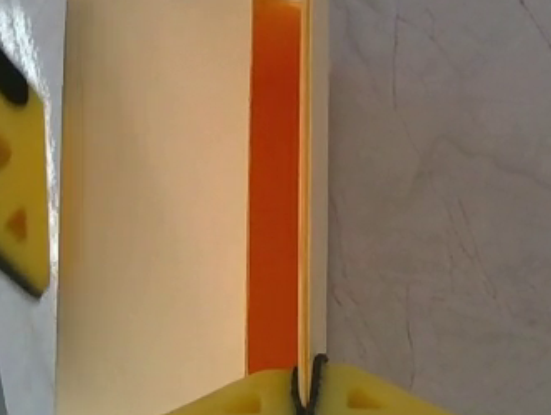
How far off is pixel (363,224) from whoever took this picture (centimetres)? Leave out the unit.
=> 21.8
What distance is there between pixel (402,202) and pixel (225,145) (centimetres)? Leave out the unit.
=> 10.7
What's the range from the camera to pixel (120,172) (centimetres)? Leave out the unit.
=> 12.3
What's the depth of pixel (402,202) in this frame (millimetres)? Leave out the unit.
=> 212
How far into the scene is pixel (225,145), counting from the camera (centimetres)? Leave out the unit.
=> 11.7
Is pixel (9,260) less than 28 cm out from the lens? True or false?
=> true
